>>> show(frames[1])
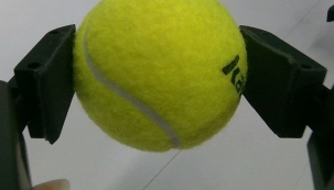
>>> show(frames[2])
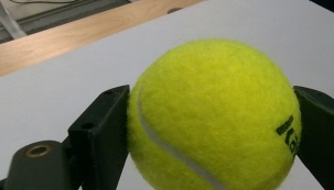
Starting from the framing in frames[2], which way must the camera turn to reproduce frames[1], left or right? Right
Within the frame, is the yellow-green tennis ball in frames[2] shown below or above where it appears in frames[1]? Below
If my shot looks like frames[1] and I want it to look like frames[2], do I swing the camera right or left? Left
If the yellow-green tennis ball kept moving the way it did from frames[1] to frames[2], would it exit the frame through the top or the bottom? The bottom
